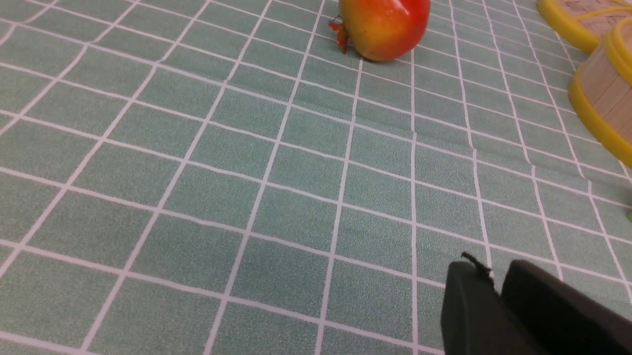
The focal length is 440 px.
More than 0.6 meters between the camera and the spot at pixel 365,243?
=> no
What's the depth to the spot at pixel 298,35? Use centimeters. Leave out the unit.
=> 38.9
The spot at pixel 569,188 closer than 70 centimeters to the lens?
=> yes
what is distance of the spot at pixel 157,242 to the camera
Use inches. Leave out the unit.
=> 8.6
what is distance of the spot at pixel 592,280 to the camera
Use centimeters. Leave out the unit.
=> 28.0
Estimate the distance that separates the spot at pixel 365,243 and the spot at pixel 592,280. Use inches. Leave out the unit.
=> 5.9
